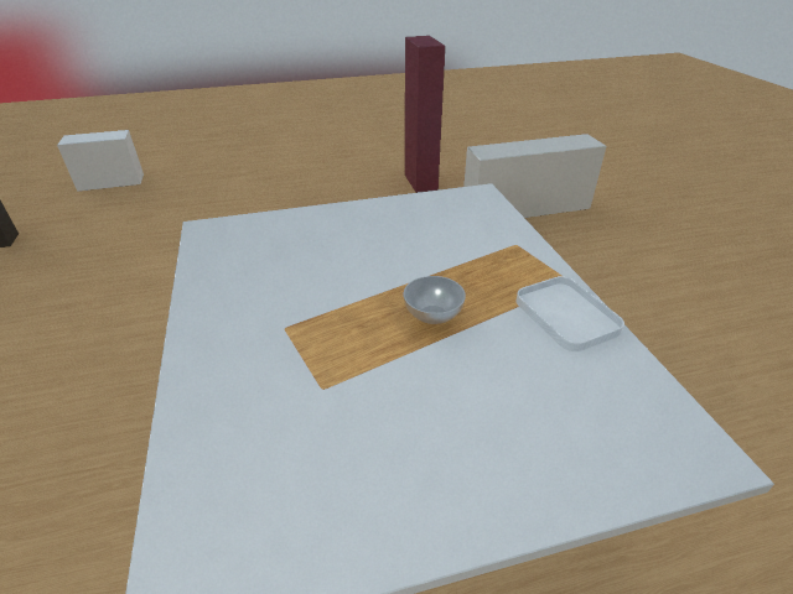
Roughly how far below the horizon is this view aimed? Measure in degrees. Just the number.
38
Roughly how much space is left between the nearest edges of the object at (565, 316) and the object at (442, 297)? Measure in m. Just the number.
0.140
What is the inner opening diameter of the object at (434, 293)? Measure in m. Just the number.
0.132
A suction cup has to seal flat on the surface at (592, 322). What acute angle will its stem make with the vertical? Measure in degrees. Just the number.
0
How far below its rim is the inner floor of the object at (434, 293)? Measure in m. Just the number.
0.059
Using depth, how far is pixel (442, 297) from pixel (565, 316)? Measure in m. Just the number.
0.284
